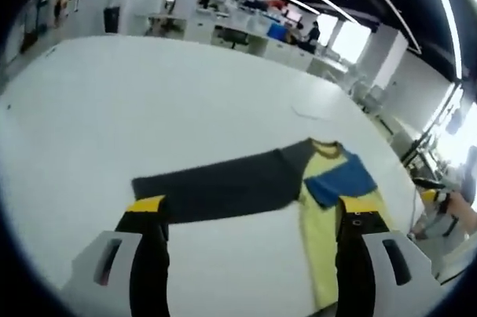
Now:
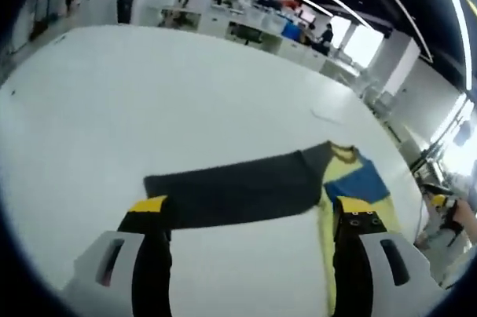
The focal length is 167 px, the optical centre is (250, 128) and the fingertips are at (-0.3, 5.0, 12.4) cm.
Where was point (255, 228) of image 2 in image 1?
[236, 223]
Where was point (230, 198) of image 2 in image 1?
[212, 196]
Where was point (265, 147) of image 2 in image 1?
[244, 147]
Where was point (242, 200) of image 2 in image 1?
[223, 197]
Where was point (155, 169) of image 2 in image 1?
[143, 171]
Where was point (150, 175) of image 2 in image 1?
[137, 177]
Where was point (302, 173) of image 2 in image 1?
[281, 170]
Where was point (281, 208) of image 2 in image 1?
[261, 204]
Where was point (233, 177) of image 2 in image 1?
[214, 176]
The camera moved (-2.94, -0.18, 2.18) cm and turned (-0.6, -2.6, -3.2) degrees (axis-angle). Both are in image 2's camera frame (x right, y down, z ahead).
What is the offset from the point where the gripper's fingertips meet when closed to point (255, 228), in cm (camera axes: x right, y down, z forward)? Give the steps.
Same point in image 1: (236, 223)
Lens distortion: too large to triangulate
Estimated depth ≈ 22.2 cm
Right of the camera ≈ 0.7 cm
Down from the camera ≈ 15.3 cm
Offset = (right, down, depth) − fingertips = (0.7, 15.3, 22.2) − (-0.3, 5.0, 12.4) = (1.0, 10.3, 9.8) cm
Would closing now pinch that exact spot? no
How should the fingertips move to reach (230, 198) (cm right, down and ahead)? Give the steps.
Same point in image 1: (212, 196)
Lens distortion: too large to triangulate
Estimated depth ≈ 24.6 cm
Right of the camera ≈ -3.1 cm
Down from the camera ≈ 11.1 cm
Offset = (right, down, depth) − fingertips = (-3.1, 11.1, 24.6) − (-0.3, 5.0, 12.4) = (-2.8, 6.1, 12.2) cm
Would closing now pinch that exact spot? no
